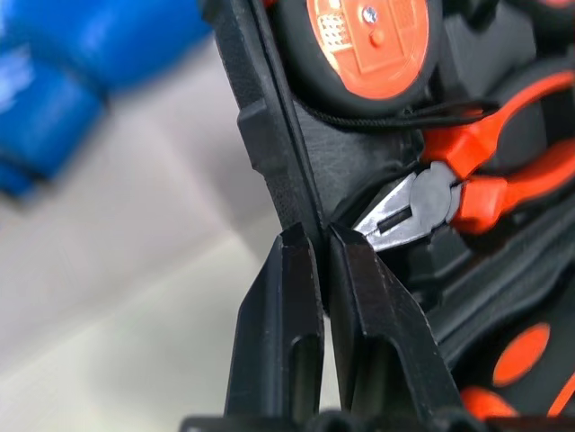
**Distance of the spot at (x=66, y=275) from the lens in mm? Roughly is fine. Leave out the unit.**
146

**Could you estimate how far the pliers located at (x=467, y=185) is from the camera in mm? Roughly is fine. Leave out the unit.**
121

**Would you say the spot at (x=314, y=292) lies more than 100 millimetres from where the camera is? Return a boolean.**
False

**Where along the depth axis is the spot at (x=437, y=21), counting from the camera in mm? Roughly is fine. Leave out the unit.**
107

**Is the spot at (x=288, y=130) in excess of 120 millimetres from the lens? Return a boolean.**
False

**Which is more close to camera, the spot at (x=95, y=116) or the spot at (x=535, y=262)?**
spot at (x=535, y=262)

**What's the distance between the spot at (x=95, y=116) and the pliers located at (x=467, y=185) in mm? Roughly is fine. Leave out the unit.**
155

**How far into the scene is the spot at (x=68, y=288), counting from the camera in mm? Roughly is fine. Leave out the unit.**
144

